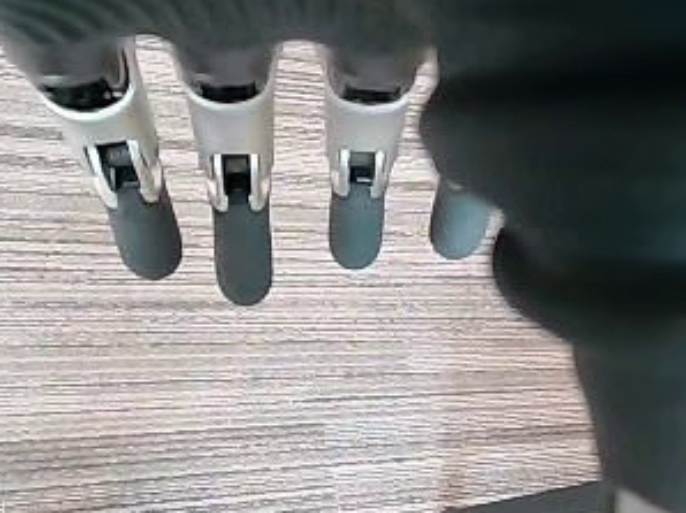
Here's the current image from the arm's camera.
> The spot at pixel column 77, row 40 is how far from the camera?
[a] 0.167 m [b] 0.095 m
b
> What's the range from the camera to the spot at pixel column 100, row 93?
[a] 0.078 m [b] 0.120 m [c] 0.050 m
b
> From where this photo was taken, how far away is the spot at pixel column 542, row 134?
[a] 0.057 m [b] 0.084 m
a
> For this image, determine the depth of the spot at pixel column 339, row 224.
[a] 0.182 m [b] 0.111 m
a
